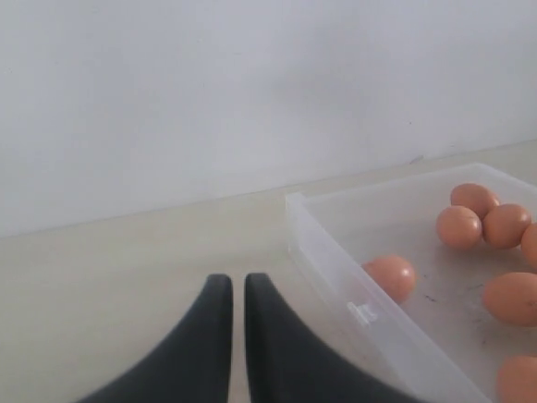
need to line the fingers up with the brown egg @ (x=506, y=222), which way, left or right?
Going by the photo, right.

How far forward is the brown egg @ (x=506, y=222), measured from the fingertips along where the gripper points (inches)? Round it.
12 in forward.

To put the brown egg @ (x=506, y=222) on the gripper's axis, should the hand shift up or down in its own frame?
Move down.

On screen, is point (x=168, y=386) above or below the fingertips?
In the shot, point (x=168, y=386) is below the fingertips.

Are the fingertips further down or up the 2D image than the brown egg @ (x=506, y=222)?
In the 2D image, the fingertips appear further down.

